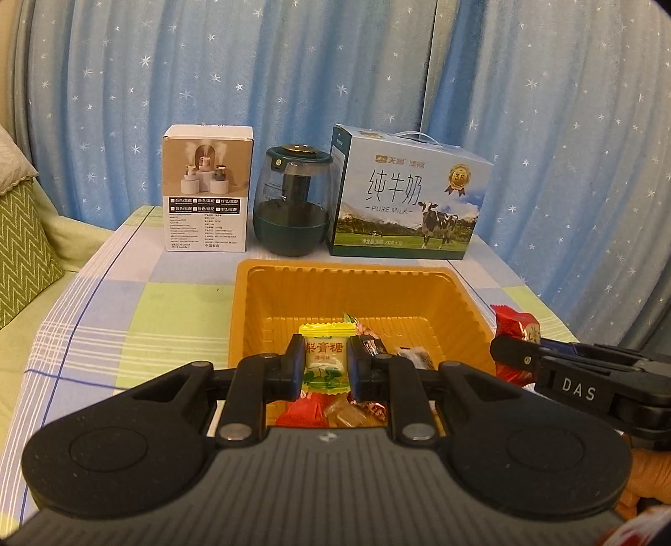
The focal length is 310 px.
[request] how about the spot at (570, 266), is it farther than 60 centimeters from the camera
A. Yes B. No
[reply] A.
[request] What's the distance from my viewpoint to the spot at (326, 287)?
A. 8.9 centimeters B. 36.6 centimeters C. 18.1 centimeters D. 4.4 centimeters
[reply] B.
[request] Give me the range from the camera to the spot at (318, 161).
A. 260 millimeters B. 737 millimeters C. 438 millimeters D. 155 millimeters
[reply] C.
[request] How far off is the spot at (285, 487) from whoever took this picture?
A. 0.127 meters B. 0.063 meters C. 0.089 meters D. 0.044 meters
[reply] D.
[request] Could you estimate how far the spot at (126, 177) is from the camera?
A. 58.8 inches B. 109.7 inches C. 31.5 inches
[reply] C.
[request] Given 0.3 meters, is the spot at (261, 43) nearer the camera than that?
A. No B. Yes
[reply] A.
